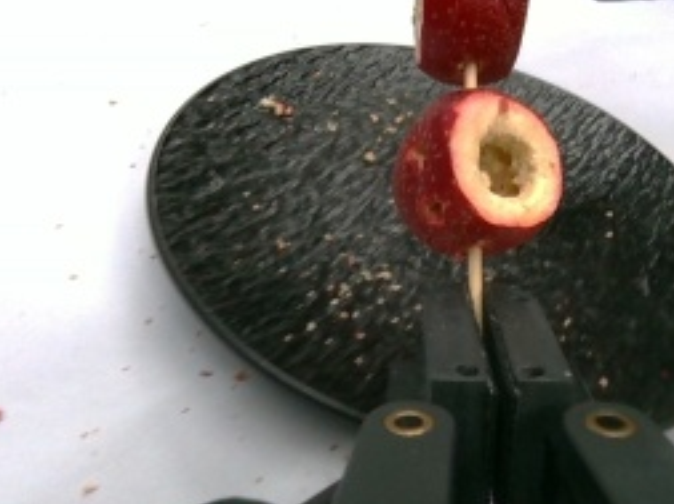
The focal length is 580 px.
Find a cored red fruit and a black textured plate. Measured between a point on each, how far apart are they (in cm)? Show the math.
Cored red fruit: at (475, 177), depth ~ 8.9 cm
Black textured plate: at (299, 265), depth ~ 17.8 cm
Difference in the image plane ~ 4.5 cm
Depth difference = 17.8 - 8.9 = 8.9 cm
Distance = sqrt(difference in the image plane**2 + depth difference**2) = sqrt(4.5**2 + 8.9**2) = 10.0 cm
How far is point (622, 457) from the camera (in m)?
0.064
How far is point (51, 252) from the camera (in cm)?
17.8
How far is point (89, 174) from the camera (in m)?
0.203
